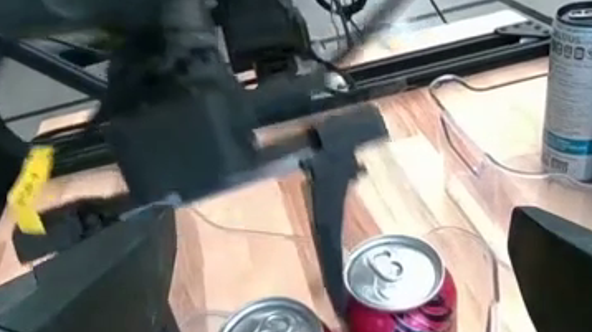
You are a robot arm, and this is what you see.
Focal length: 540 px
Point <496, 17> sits 33 inches from the camera.
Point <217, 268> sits 20 inches from the camera.
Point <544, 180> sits 21 inches from the camera.
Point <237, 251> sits 20 inches from the camera.
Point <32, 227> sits 9 inches from the camera.
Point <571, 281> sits 3 inches from the camera.
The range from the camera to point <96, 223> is 10 inches.
